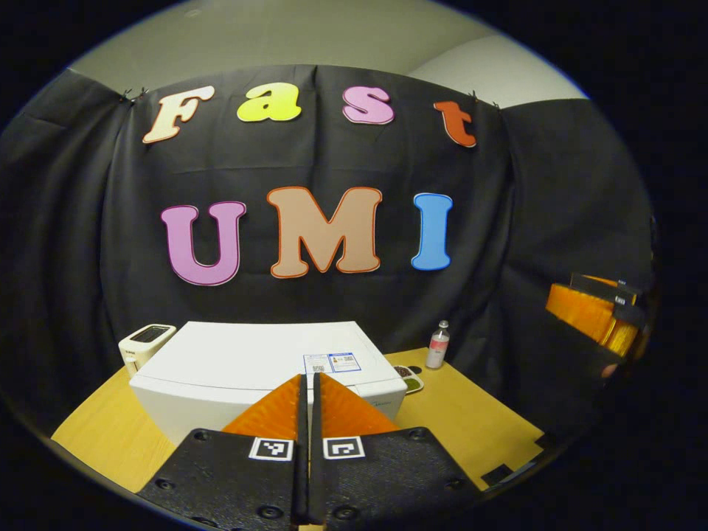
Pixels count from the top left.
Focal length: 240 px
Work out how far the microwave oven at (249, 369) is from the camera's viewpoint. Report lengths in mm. 277 millimeters
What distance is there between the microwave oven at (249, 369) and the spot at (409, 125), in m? 0.930 meters
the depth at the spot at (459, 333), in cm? 80.9 centimeters
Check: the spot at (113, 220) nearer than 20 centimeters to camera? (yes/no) no
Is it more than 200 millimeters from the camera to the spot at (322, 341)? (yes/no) yes
